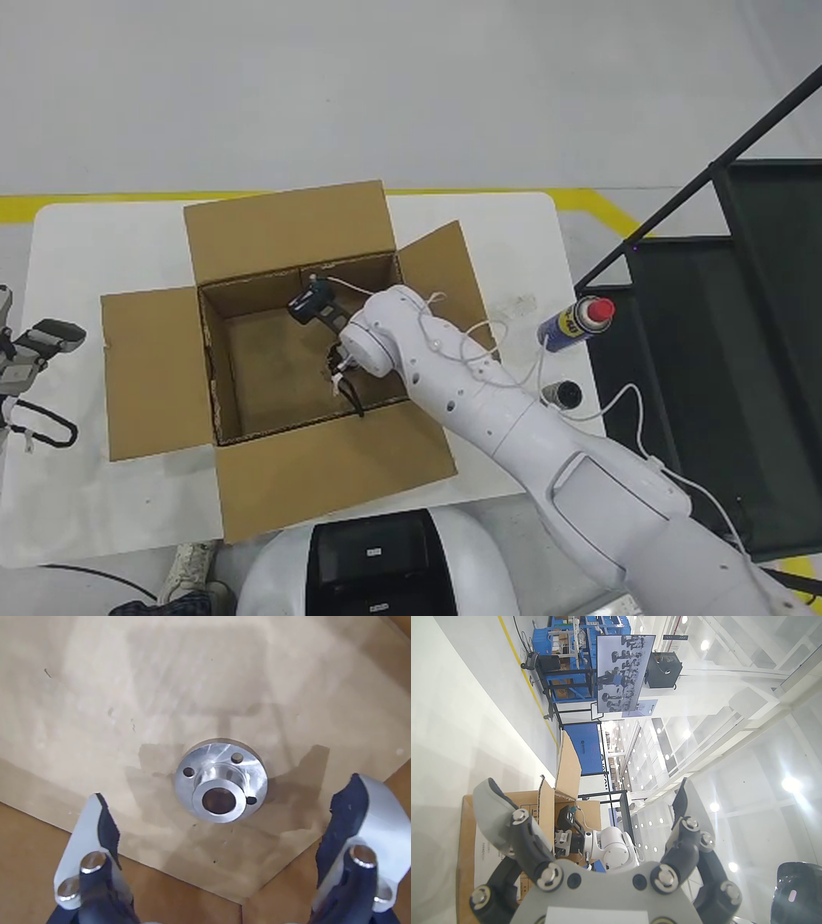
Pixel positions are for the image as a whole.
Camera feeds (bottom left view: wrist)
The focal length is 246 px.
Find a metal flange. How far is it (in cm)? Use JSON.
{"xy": [222, 785], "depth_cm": 13.8}
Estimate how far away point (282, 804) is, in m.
0.162
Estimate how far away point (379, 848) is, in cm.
8.0
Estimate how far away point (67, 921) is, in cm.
7.6
